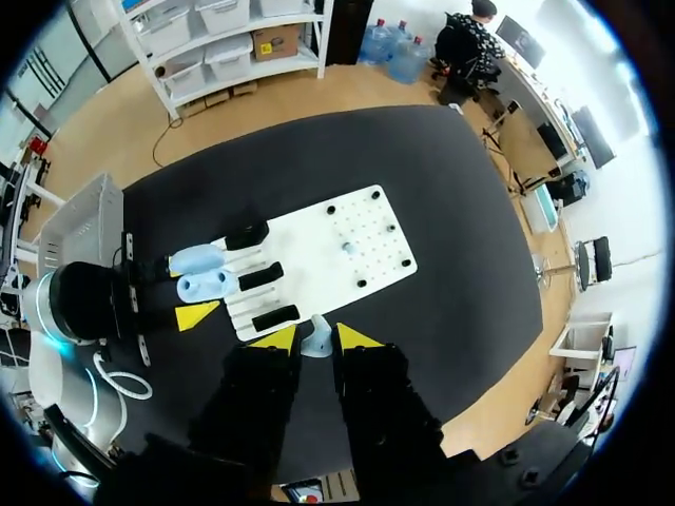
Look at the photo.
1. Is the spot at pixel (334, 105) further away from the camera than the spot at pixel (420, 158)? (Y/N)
Y
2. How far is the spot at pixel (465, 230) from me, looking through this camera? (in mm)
371
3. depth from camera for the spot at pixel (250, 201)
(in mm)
343
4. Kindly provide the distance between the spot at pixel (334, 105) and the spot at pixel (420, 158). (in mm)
1223
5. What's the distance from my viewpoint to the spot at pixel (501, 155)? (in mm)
1335
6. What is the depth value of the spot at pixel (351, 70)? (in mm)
1435
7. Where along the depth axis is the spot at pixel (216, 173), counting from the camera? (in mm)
347
